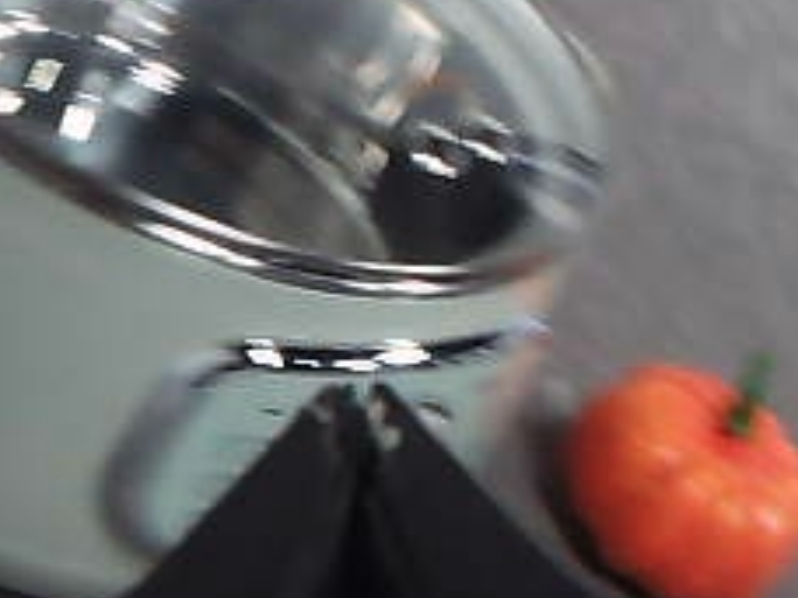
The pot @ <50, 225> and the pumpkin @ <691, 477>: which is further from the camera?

the pumpkin

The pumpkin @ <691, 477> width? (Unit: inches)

3.3 inches

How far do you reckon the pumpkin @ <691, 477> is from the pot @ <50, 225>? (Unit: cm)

26.1 centimetres

